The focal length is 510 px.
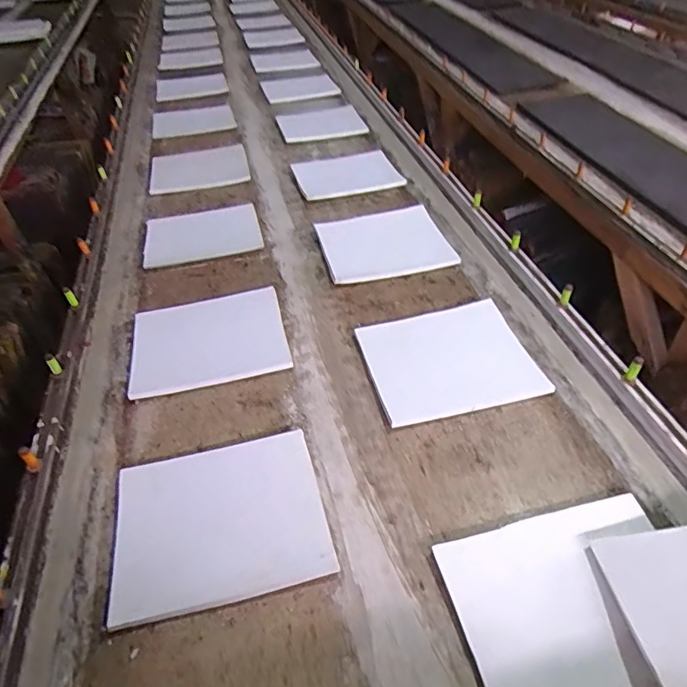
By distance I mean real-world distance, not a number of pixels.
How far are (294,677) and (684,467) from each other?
55.0 cm

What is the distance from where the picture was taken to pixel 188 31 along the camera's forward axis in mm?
1982

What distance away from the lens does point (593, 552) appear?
606 mm

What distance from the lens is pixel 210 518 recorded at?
0.658 meters

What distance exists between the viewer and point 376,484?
70.3 cm

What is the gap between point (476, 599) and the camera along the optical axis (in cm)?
58.1

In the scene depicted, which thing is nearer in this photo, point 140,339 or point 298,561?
point 298,561

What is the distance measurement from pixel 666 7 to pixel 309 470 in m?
2.539

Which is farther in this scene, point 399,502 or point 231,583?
point 399,502

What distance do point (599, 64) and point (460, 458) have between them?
1797 mm

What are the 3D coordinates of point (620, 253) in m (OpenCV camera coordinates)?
(0.646, -0.209, 1.178)

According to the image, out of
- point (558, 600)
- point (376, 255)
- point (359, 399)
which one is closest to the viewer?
point (558, 600)

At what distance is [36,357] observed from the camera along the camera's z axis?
4.888ft

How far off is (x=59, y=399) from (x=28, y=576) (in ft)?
0.903

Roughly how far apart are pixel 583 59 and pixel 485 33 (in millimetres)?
500

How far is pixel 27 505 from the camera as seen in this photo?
25.27 inches

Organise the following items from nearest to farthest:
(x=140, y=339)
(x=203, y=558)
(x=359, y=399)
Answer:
(x=203, y=558) < (x=359, y=399) < (x=140, y=339)

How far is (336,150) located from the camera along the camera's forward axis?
1.391 meters

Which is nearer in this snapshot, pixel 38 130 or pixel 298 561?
pixel 298 561

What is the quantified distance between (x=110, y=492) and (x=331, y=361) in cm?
38.6

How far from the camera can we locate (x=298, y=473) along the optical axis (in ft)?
2.225

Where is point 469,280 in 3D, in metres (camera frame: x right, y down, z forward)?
(0.250, -0.124, 0.997)

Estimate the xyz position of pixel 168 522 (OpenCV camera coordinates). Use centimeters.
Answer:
(-22.7, 23.2, 65.7)
